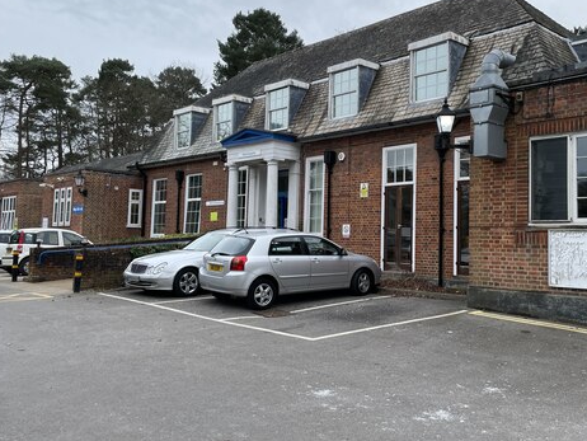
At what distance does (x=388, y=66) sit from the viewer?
52.6ft

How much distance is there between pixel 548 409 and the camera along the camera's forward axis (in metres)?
4.98

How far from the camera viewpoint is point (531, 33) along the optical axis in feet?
40.6

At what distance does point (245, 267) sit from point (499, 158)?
203 inches

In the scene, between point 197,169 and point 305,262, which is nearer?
point 305,262

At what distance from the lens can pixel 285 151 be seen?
1745cm

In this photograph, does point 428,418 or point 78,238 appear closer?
point 428,418

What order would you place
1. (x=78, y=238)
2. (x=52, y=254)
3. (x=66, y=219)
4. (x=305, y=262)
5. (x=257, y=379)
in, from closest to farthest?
(x=257, y=379) → (x=305, y=262) → (x=52, y=254) → (x=78, y=238) → (x=66, y=219)

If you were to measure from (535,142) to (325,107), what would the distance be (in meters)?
8.81

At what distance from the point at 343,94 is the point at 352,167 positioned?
2.35 m

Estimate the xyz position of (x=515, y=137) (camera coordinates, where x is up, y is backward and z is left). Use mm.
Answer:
(1503, -9674, -4034)

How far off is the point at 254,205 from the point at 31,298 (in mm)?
8278

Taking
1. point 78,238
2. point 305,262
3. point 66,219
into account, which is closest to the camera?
point 305,262

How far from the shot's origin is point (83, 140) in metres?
49.7

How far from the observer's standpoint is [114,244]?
52.9ft

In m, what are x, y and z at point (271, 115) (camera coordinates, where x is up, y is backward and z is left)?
(3.69, -19.17, 0.76)

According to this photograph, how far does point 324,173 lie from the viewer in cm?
1678

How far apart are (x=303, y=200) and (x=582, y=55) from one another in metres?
8.91

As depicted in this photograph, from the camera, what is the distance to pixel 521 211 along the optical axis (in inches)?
375

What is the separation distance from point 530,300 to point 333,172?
8.22m

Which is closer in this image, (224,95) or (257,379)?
(257,379)

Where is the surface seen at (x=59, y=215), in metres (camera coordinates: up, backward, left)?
(0.27, -28.67, 11.81)

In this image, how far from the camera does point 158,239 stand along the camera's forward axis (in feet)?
56.6
